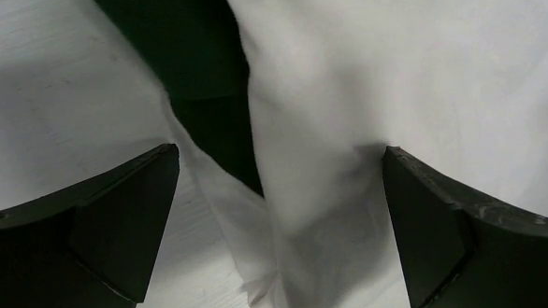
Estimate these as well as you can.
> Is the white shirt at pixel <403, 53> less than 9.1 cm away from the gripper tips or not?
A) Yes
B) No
A
